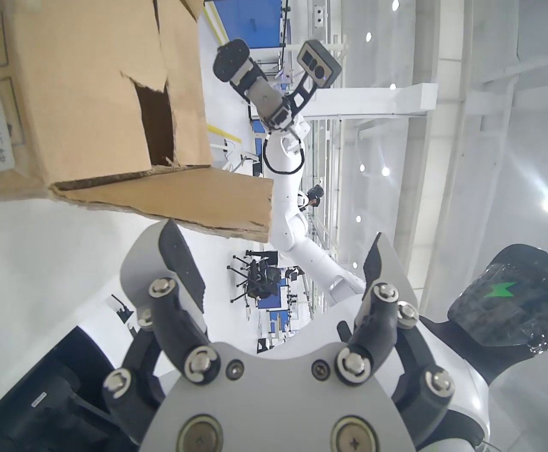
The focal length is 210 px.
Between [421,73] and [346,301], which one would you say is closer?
[346,301]

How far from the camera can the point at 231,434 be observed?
48mm

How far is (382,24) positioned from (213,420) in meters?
7.08

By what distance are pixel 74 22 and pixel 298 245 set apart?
0.58 m

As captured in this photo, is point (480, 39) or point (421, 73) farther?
point (421, 73)

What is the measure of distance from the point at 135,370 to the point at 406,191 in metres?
6.14

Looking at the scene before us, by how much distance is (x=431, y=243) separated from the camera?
4752mm

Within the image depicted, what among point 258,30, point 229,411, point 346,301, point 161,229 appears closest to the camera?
point 229,411

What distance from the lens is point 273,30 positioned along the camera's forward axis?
2905mm

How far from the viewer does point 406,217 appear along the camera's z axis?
5237mm

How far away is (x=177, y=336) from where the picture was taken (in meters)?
0.07

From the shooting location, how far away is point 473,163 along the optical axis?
12.301ft

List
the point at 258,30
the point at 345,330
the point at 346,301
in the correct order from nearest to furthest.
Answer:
the point at 345,330, the point at 346,301, the point at 258,30

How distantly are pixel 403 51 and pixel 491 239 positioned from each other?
438.4 centimetres

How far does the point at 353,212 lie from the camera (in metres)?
6.56

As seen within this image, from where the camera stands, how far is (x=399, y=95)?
4212 mm

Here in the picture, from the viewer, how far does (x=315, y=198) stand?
3.04m

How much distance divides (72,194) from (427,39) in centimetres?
629.9

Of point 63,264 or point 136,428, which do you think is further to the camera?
point 63,264

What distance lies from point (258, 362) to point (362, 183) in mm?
6762

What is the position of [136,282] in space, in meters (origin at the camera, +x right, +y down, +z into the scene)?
(-0.057, 0.023, 0.080)

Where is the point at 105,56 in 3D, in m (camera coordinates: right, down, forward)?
(-0.115, -0.113, 0.124)

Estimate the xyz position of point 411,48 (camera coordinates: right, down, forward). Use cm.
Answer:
(293.3, -392.3, 416.8)
